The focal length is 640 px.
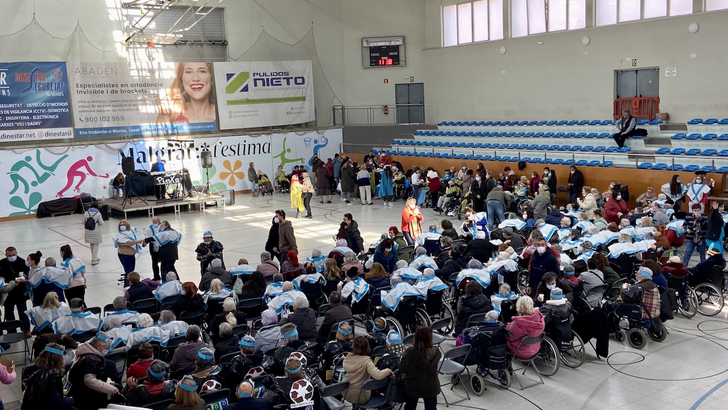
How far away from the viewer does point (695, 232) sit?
37.5 feet

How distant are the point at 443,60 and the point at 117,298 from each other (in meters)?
21.8

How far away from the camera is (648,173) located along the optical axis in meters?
16.2

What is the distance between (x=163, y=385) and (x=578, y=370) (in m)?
4.94

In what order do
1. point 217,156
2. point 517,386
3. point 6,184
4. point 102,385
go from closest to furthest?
point 102,385
point 517,386
point 6,184
point 217,156

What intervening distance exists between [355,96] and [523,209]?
15798 mm

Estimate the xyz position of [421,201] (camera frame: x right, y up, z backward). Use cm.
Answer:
(183, 12, -2023)

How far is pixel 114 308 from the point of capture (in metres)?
8.77

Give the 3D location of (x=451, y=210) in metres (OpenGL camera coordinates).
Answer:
(2.57, -0.15, -18.80)

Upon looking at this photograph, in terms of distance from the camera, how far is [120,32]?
2389 cm

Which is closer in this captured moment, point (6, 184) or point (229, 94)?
point (6, 184)

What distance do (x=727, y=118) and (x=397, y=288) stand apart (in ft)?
46.4

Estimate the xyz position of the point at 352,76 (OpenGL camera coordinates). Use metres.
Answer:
(-0.55, 5.90, -29.25)

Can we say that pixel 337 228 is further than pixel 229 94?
No

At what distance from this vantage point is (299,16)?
2811cm

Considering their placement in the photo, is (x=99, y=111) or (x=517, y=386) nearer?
(x=517, y=386)

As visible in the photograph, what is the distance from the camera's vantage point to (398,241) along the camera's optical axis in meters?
11.9

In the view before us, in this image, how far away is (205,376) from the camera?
21.2 ft

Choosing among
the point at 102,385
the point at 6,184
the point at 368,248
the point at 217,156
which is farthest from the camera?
the point at 217,156

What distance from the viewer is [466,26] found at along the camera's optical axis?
26703mm

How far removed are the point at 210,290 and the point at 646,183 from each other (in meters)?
12.1

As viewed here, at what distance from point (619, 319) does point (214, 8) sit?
2263 cm

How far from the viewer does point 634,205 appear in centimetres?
1667
